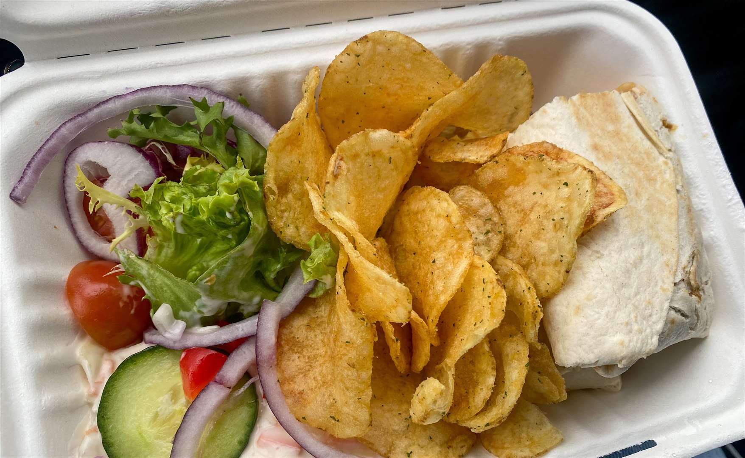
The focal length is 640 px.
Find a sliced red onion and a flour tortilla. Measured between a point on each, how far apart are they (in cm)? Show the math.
Sliced red onion: pixel (124, 107), depth ≈ 20.0 cm
Flour tortilla: pixel (633, 243), depth ≈ 18.6 cm
Difference across the image ≈ 15.9 cm
Depth difference = 20.0 - 18.6 = 1.4 cm
Distance = sqrt(difference across the image^2 + depth difference^2) = sqrt(15.9^2 + 1.4^2) = 16.0 cm
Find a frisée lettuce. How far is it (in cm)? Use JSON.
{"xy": [205, 224], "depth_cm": 18.9}
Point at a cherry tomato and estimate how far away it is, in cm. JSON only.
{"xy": [106, 305], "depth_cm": 19.7}
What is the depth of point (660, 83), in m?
0.220
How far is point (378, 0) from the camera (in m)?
0.209
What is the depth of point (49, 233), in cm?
20.0
